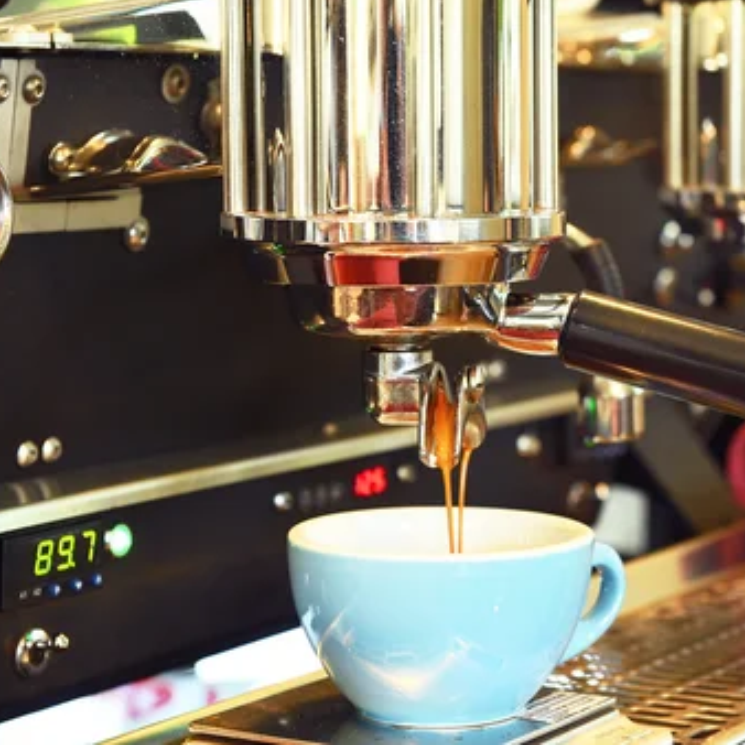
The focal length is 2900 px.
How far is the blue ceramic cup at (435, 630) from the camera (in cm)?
86.8
